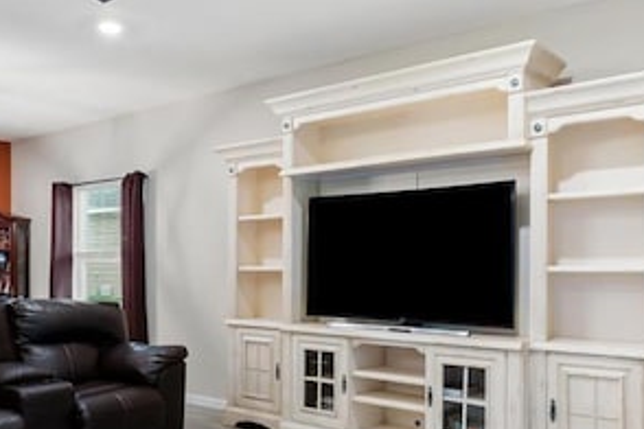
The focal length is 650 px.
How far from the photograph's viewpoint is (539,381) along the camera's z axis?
11.6 ft

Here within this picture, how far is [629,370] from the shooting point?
3280 mm

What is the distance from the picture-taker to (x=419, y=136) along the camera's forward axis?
4454mm

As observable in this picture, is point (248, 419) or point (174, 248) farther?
point (174, 248)

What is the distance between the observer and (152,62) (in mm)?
4901

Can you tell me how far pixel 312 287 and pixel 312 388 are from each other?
0.70 m

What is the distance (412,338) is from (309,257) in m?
1.03

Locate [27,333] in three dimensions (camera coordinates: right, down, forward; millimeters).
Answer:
(-1893, 769, 4014)

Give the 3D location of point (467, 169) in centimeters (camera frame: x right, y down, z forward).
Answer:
(90, -27, 418)

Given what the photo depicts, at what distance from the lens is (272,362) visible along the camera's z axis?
466 centimetres

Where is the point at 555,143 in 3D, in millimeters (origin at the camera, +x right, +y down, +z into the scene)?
(1299, -388, 3820)

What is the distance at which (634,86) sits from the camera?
336 cm

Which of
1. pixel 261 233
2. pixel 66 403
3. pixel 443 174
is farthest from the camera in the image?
pixel 261 233

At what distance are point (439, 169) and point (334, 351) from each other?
1358 millimetres

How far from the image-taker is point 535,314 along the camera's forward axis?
363 cm

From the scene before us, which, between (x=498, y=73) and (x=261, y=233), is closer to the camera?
(x=498, y=73)

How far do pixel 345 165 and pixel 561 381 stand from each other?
6.08 ft

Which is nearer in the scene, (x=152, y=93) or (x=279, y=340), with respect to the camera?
(x=279, y=340)

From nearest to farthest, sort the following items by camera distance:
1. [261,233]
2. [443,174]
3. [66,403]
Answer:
[66,403] < [443,174] < [261,233]

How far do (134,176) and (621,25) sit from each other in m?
4.18

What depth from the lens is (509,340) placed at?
11.9 ft

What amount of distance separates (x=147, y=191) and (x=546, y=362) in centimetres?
404

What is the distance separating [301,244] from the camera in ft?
15.3
